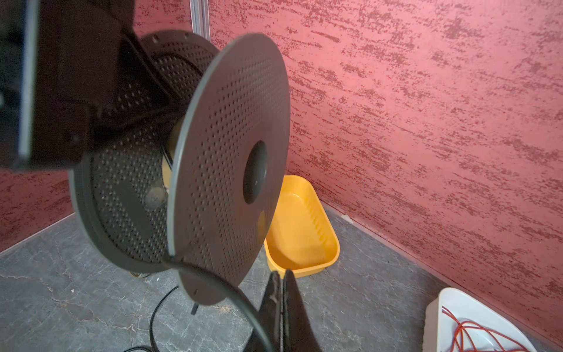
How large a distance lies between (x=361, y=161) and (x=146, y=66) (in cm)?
46.7

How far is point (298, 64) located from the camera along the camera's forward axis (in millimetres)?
460

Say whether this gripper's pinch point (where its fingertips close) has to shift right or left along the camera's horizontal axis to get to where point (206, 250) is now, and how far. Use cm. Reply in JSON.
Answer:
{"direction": "left", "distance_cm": 4.0}

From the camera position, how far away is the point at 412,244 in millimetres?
520

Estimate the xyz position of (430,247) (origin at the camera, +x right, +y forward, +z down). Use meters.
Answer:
(0.381, 0.493, 0.179)

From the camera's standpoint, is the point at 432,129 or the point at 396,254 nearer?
the point at 432,129

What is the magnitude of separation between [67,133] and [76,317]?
46.1 centimetres

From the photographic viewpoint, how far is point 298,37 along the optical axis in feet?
1.411

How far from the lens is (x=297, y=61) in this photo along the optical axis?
456 mm

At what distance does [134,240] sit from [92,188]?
45 mm

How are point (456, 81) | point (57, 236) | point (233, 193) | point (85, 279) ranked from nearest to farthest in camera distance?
point (233, 193), point (456, 81), point (85, 279), point (57, 236)

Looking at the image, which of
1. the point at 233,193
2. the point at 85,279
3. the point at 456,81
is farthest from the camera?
the point at 85,279

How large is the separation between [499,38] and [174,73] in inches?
16.71

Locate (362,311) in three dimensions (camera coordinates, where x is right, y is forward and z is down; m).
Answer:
(0.174, 0.408, 0.272)

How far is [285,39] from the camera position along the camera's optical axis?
45.0cm

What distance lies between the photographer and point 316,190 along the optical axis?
619mm

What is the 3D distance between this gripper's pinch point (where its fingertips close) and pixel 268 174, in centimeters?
10.3

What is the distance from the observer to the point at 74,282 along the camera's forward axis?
0.365 m

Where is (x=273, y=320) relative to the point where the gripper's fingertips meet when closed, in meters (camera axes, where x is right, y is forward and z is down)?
(0.000, -0.028, -0.003)

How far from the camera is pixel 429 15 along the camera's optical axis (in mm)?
305

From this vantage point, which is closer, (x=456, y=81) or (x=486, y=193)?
(x=456, y=81)

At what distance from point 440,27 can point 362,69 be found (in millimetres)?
121

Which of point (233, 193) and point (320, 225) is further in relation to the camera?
point (320, 225)

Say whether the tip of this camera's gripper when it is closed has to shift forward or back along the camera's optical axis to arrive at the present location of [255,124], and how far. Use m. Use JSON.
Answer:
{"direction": "forward", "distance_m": 0.047}

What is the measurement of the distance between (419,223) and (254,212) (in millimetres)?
486

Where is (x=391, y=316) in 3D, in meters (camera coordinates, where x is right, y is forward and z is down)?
(0.235, 0.410, 0.283)

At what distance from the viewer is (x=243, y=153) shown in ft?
0.440
